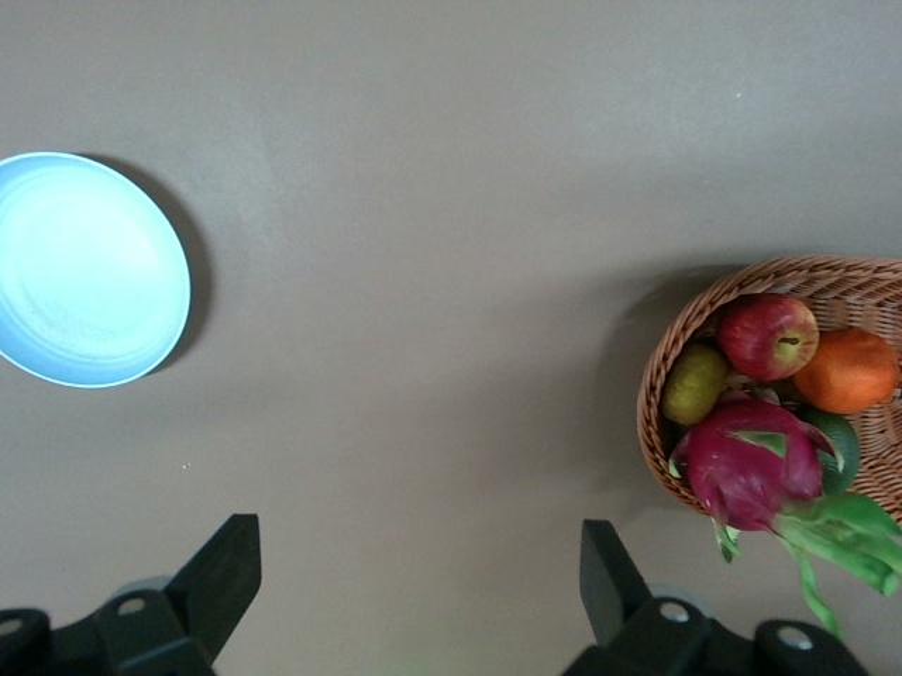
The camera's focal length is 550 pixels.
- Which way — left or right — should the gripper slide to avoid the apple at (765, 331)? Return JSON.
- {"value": "left"}
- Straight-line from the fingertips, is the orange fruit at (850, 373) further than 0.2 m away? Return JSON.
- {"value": true}
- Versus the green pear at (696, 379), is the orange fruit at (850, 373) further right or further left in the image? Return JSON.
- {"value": "right"}
